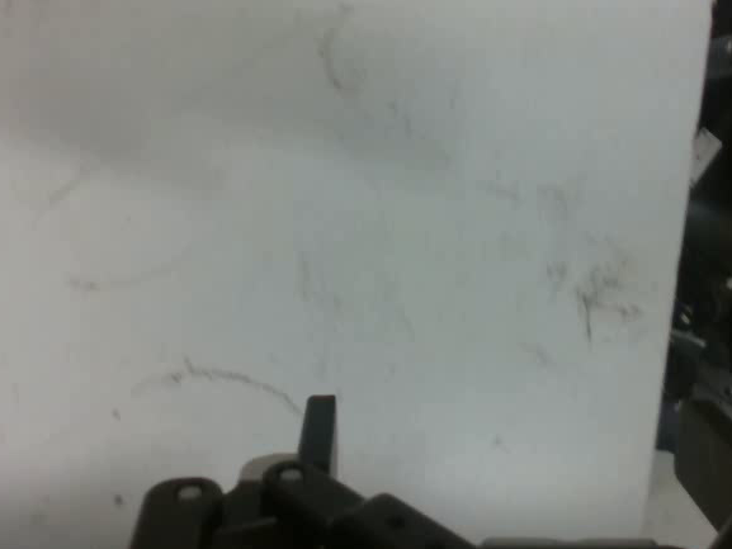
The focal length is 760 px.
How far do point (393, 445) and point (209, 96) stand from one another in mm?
161

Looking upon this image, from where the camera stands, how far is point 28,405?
0.982ft

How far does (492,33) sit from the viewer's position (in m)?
0.305

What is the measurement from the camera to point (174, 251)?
0.298m

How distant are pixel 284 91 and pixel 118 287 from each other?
0.098m

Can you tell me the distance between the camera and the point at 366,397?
321 mm

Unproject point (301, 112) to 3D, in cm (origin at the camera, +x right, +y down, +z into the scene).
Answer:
(-2.5, -6.3, 29.7)

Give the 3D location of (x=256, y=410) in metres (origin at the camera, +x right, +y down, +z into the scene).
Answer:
(-0.045, 0.056, 0.314)

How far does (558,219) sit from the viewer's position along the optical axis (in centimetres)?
32.2

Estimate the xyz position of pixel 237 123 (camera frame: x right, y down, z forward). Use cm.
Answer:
(-4.9, -5.8, 29.4)

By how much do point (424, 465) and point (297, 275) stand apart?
3.95 inches

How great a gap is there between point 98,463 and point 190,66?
0.523 ft

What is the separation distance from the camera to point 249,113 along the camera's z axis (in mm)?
294

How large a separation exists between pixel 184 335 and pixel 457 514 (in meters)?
0.142

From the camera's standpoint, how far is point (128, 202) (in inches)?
11.52

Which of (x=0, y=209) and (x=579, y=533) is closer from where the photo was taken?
(x=0, y=209)

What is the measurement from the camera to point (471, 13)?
11.89 inches

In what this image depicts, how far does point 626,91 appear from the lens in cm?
31.8

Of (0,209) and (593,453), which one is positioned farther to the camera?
(593,453)

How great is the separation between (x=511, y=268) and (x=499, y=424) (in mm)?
69
